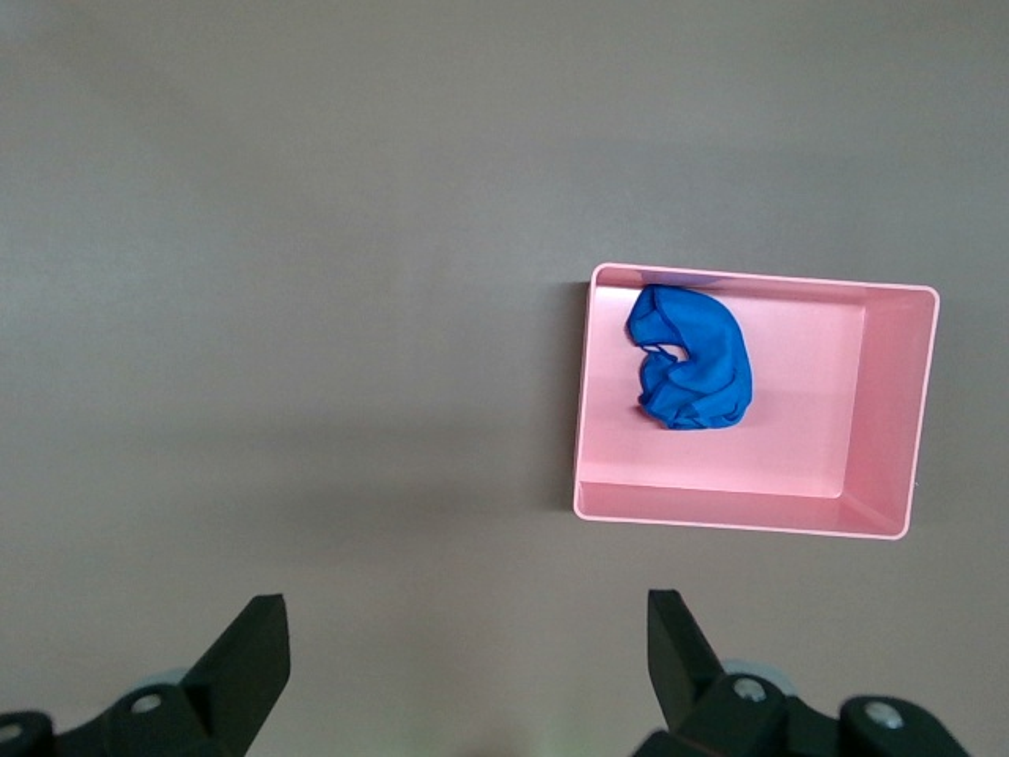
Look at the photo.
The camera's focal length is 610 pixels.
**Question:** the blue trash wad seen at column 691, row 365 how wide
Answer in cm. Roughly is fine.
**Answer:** 11 centimeters

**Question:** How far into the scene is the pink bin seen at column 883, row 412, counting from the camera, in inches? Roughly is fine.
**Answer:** 25 inches

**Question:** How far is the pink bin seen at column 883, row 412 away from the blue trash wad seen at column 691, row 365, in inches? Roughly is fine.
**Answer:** 8 inches

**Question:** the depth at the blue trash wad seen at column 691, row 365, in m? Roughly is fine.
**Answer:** 0.64 meters

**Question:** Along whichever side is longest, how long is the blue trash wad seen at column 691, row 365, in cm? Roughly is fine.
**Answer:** 15 centimeters

